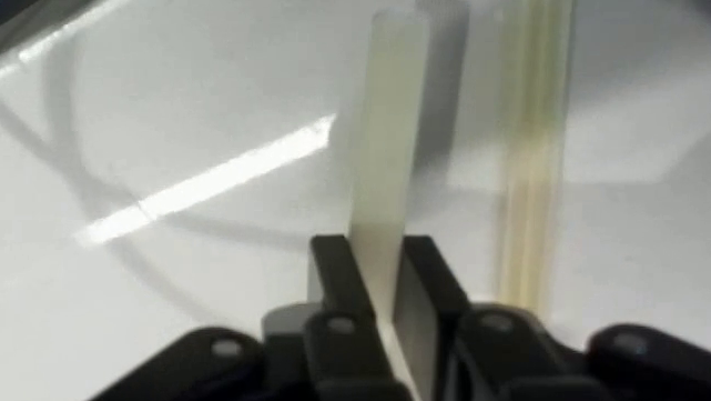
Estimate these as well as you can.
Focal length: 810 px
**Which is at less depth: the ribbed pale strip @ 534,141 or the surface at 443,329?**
the surface at 443,329

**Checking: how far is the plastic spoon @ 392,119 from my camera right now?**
6.7 in

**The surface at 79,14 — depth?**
6.6 in

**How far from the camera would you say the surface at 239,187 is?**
7.5 in

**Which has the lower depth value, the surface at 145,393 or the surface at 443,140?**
the surface at 145,393

